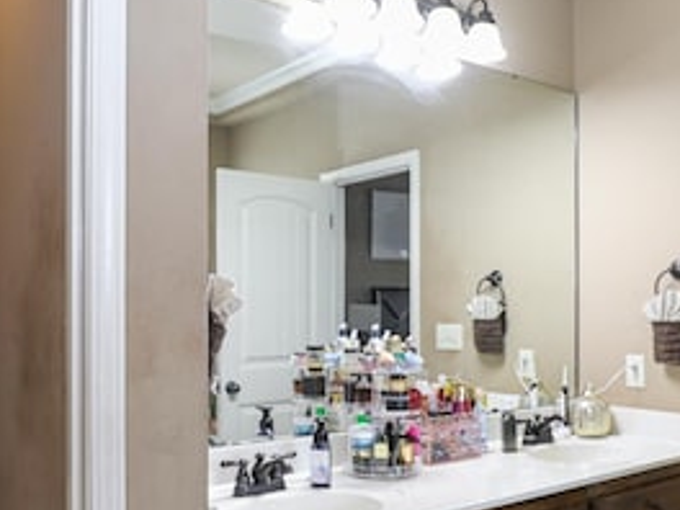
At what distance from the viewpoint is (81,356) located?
130 cm

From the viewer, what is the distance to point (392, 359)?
243 cm

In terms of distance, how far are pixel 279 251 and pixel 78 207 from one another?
101 cm

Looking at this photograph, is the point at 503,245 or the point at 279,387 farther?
the point at 503,245

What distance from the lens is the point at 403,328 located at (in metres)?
2.54

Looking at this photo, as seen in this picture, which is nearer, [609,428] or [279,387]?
[279,387]

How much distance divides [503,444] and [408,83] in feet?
4.00

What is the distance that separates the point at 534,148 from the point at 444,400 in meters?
1.06

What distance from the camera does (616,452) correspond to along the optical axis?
2508 millimetres

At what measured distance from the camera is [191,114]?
1.41 meters

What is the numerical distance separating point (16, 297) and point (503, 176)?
1.68m

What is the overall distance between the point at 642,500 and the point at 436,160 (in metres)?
1.25

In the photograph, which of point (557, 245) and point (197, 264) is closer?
point (197, 264)

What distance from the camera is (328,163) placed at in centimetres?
242

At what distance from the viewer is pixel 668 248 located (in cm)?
270

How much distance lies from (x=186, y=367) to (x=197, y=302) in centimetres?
11

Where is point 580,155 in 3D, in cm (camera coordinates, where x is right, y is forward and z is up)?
(90, 301, 36)

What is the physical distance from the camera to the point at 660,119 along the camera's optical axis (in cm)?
276

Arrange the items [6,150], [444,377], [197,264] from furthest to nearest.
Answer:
1. [444,377]
2. [6,150]
3. [197,264]

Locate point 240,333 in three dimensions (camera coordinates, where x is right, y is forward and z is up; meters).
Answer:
(-0.27, 2.21, -0.22)

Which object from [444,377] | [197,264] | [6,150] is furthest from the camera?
[444,377]

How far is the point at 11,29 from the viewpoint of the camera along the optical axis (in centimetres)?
215

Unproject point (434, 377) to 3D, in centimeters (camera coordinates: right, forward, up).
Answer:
(31, 259, -41)
